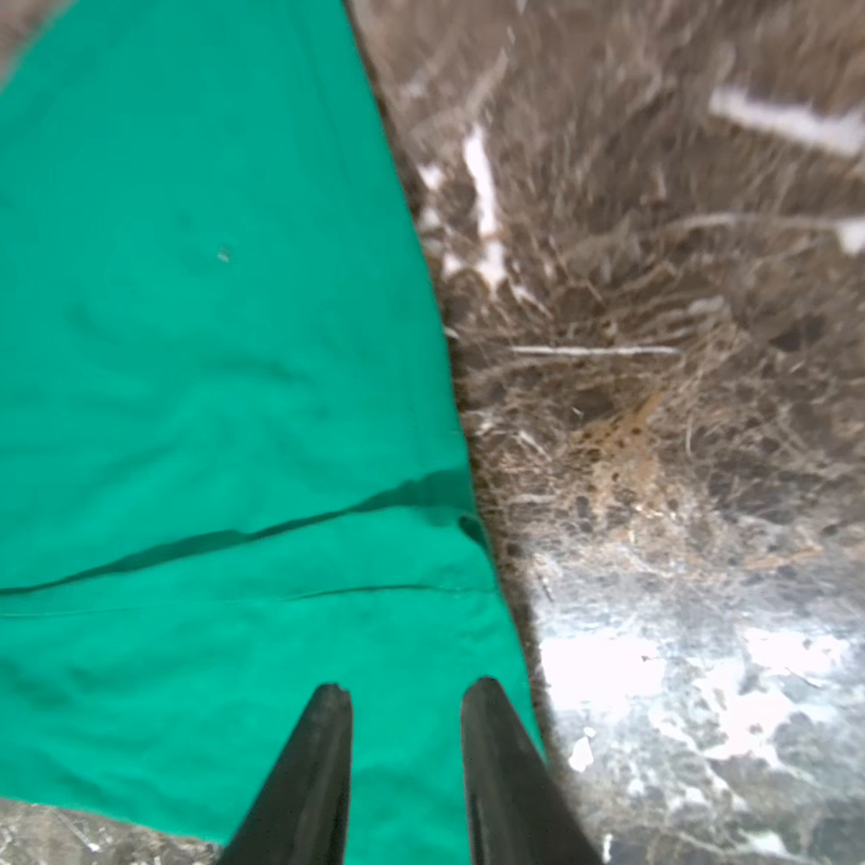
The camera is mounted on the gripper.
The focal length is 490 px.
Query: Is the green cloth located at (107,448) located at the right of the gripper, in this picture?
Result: nope
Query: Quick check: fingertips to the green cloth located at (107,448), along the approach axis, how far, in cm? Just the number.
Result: 12.1
